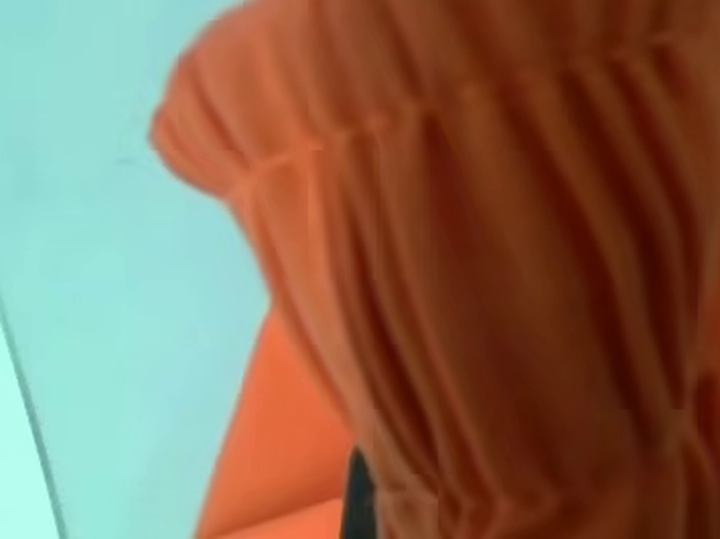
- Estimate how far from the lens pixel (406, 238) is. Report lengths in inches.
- About 3 inches from the camera.
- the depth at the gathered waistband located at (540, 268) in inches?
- That's 3 inches.
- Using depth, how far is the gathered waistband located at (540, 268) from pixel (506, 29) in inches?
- Looks like 1 inch.
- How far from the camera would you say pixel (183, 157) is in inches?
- Estimated at 4 inches.
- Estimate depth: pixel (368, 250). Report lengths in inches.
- Roughly 3 inches from the viewpoint.
